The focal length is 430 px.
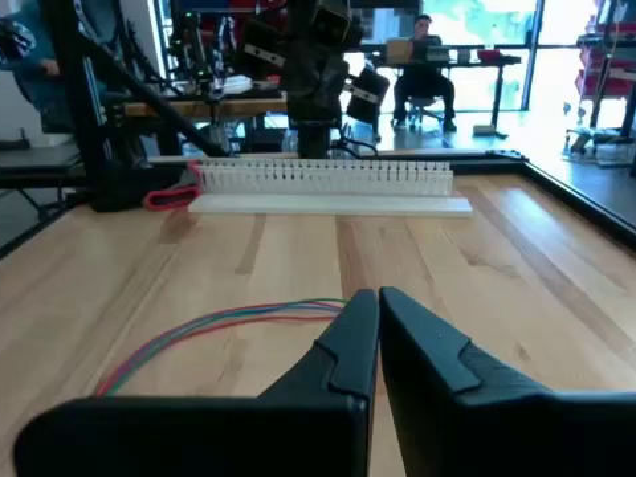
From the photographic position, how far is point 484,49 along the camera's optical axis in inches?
166.35

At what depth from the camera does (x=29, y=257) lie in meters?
0.533

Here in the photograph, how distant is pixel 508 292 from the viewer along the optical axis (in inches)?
17.06

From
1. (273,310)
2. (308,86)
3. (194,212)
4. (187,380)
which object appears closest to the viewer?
(187,380)

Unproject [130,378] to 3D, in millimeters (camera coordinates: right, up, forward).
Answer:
(-146, -110, 348)

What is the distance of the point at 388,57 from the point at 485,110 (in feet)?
4.299

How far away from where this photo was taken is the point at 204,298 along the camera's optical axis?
1.457 ft

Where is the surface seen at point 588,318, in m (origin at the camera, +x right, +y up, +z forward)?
(0.257, -0.076, 0.388)

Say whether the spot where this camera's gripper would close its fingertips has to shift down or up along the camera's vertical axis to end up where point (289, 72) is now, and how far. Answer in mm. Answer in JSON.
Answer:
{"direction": "up", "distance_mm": 219}

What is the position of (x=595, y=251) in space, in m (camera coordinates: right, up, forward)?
(0.341, -0.015, 0.503)

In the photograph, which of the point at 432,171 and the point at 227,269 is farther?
the point at 432,171

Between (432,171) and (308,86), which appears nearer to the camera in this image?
(308,86)

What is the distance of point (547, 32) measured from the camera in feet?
13.709

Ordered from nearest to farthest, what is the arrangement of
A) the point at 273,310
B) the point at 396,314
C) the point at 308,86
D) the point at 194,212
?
the point at 396,314 → the point at 273,310 → the point at 308,86 → the point at 194,212

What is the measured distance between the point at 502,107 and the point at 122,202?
489.3 centimetres

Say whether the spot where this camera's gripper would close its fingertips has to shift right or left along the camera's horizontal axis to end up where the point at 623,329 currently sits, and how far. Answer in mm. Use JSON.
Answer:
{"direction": "right", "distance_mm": 262}

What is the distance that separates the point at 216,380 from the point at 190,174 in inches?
17.73

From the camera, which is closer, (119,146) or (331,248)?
(331,248)

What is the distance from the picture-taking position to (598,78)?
12.549 feet

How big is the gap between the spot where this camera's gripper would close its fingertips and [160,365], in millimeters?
303

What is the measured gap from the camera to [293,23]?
51.2cm

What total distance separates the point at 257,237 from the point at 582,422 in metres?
0.542

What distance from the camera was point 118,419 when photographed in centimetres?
3.6

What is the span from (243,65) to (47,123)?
96.69 inches

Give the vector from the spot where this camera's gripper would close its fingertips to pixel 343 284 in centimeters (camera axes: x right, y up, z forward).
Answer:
(1.0, -3.0, 34.9)

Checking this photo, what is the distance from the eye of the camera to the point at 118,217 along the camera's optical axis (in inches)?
25.13

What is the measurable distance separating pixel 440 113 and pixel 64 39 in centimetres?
432.8
